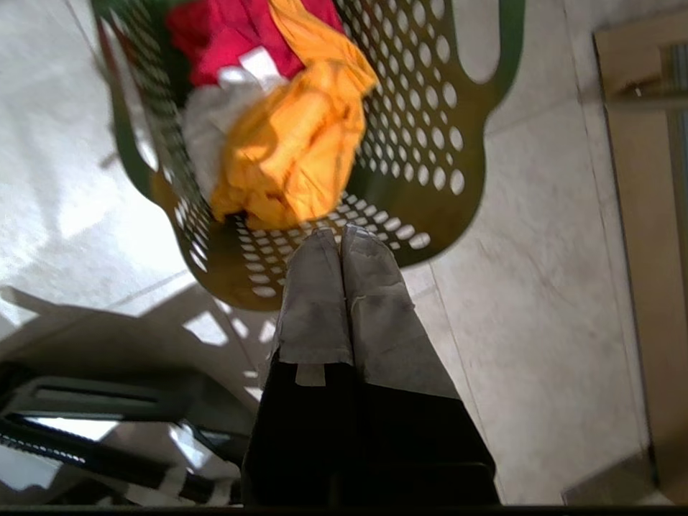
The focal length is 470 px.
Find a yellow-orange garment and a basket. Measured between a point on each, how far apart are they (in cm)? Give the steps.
Yellow-orange garment: at (296, 134), depth ≈ 52.9 cm
Basket: at (415, 190), depth ≈ 51.7 cm
Gap in the image plane ≈ 14.8 cm
Depth gap = 52.9 - 51.7 = 1.2 cm
Straight-line distance = √(gap in the image plane² + depth gap²) = √(14.8² + 1.2²) = 14.8 cm
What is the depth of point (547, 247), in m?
0.823
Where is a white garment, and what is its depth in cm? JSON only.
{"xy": [216, 103], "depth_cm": 55.0}
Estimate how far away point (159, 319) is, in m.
0.700
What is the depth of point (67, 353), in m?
0.680
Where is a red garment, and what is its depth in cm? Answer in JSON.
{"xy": [236, 28], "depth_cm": 52.9}
